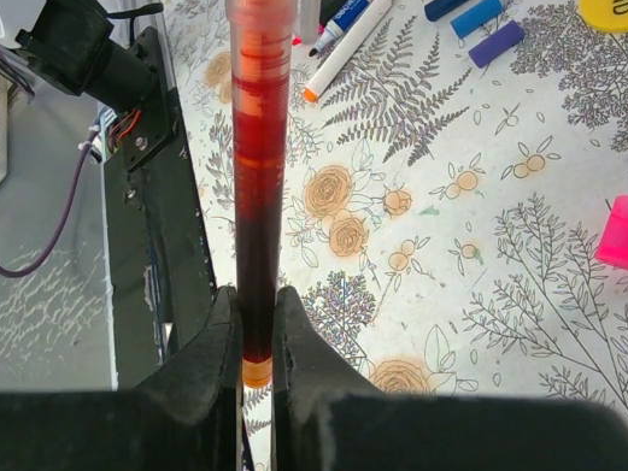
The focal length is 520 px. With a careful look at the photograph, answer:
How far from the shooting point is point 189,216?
45.1cm

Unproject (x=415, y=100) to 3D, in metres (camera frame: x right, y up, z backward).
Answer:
(0.066, 0.089, -0.353)

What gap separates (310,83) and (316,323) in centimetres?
18.4

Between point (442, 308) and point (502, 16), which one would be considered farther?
point (502, 16)

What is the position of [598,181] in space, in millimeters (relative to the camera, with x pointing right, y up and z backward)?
(139, 27, -271)

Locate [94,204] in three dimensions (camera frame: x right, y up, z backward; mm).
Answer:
(-243, 35, -554)

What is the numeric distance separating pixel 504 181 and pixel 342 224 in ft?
0.340

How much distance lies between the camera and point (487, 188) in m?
0.303

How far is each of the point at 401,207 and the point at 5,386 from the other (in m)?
0.478

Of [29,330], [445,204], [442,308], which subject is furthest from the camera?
[29,330]

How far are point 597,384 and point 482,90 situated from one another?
0.176m

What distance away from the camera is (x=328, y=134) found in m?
0.388

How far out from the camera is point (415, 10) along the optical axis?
380 mm

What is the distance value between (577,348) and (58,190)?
59.0 cm

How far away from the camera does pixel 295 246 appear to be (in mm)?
369

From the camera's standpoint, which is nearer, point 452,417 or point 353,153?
point 452,417

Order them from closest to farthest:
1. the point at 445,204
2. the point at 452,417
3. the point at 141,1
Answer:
the point at 452,417, the point at 445,204, the point at 141,1

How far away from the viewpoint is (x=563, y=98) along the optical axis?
295 mm

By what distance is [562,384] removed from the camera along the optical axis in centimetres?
24.9

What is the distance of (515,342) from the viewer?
266mm

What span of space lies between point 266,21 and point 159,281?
0.391 m

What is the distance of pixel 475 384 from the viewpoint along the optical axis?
0.270 m

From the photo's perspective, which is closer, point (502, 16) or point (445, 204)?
point (445, 204)
